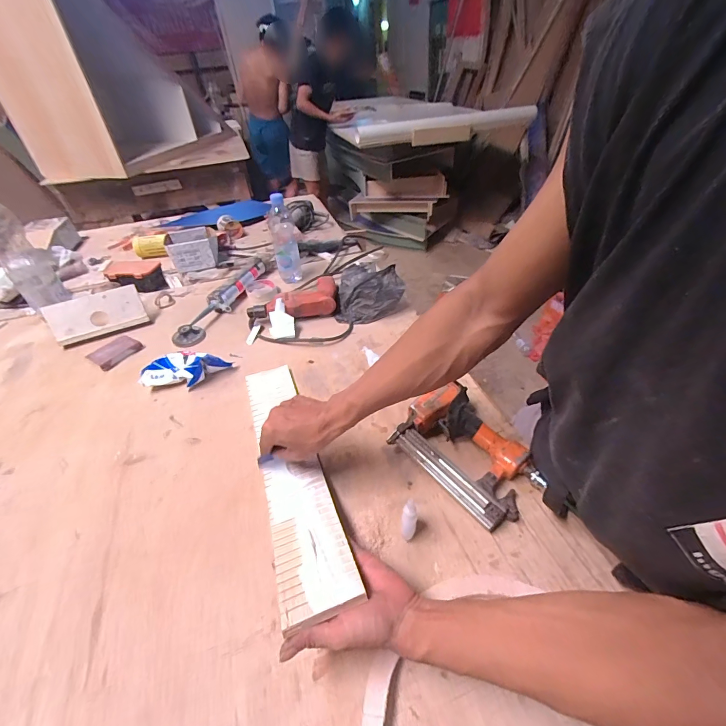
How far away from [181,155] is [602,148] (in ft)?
8.537

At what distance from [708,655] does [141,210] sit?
288.8 centimetres

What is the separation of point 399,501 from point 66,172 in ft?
8.573

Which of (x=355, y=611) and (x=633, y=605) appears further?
(x=355, y=611)

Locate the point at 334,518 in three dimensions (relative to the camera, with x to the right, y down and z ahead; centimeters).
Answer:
(-3.8, 20.9, 48.9)

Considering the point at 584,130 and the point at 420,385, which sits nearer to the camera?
the point at 584,130

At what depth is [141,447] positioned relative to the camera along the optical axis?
636 millimetres

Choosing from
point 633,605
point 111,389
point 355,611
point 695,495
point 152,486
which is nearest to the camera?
point 695,495

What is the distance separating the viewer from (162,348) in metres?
0.834

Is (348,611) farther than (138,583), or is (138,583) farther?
(138,583)

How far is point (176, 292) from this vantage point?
40.28 inches

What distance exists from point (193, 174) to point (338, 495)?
2357 mm

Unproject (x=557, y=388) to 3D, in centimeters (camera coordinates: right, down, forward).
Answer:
(20.1, 2.6, 37.6)

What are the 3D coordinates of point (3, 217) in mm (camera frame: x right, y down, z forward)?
(-769, -311, 777)

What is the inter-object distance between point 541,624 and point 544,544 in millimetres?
208

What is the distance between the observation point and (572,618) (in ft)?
0.984

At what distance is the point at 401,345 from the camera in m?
0.464

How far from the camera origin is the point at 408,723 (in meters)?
0.371

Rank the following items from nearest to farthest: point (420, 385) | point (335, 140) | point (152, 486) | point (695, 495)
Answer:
point (695, 495) < point (420, 385) < point (152, 486) < point (335, 140)

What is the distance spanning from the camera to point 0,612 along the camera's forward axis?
0.452m

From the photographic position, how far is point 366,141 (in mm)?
2223

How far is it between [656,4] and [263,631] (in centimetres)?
63.1

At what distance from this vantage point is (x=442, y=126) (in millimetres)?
2323
